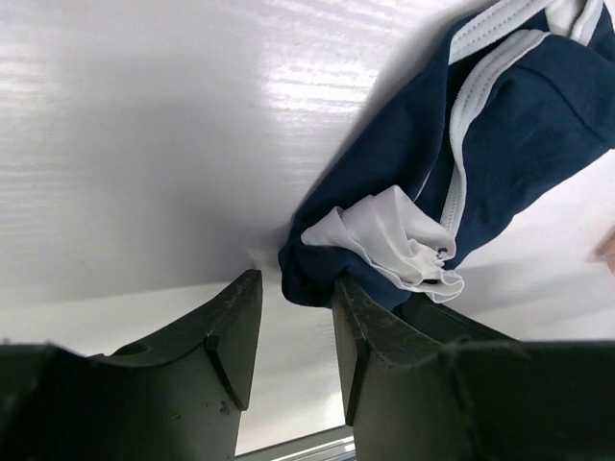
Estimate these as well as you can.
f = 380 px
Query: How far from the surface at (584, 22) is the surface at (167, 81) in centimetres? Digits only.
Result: 12.9
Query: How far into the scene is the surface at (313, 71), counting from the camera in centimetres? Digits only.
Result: 10.5
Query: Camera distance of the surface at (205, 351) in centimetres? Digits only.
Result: 7.5
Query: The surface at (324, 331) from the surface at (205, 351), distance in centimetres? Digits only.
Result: 13.3
